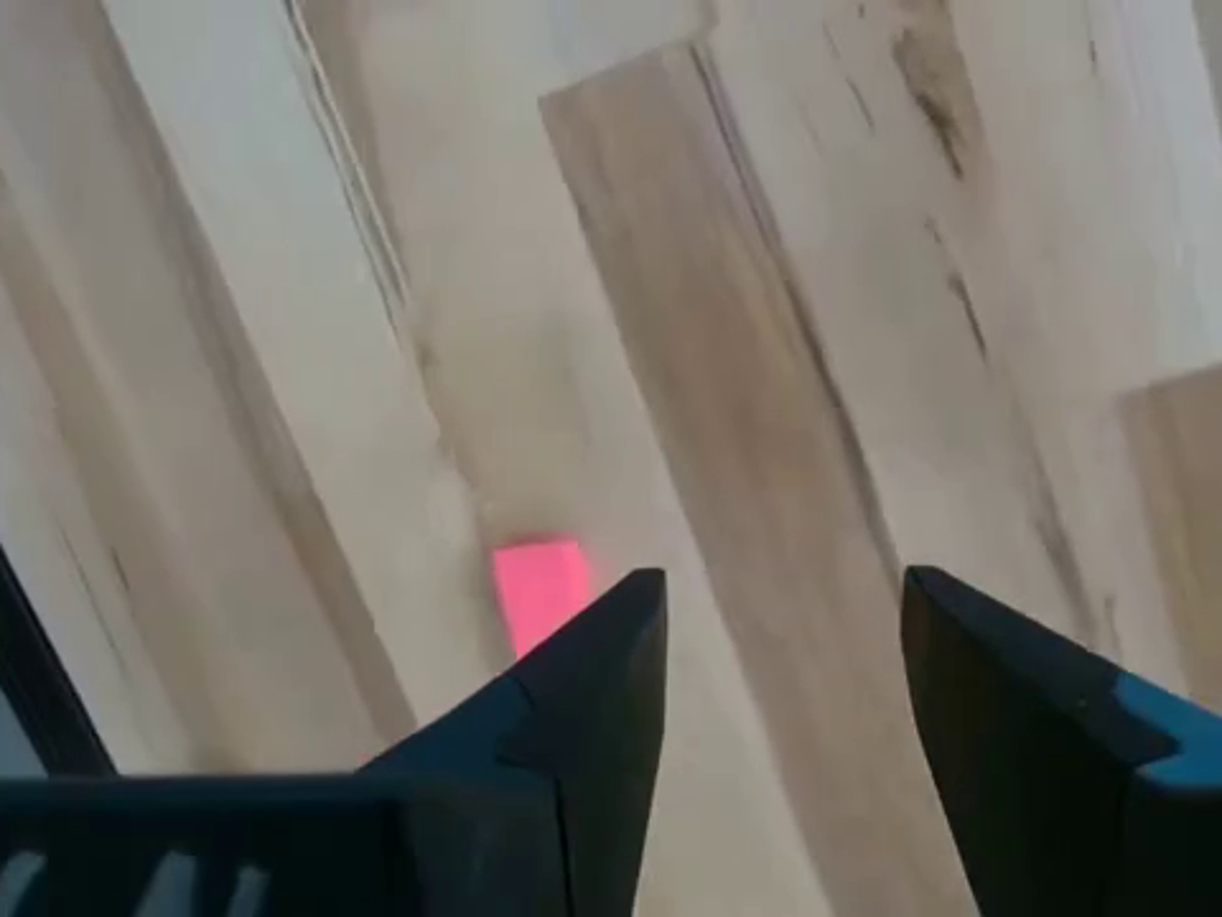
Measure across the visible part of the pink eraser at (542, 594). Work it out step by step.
Actual size ≈ 2.1 cm
Edge pixels: (503, 604), (589, 583)
Size in the image = √((589 - 503)² + (604 - 583)²) = 89 px
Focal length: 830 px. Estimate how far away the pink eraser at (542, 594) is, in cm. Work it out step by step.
Distance from the camera = focal length · actual size / size in the image = 830 · 2.1 / 89 = 19.6 cm
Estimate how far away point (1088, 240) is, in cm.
17.3
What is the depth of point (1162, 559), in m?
0.185
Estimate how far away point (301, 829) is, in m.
0.035
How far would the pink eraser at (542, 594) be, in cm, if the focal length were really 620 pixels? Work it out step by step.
Distance from the camera = focal length · actual size / size in the image = 620 · 2.1 / 89 = 14.6 cm
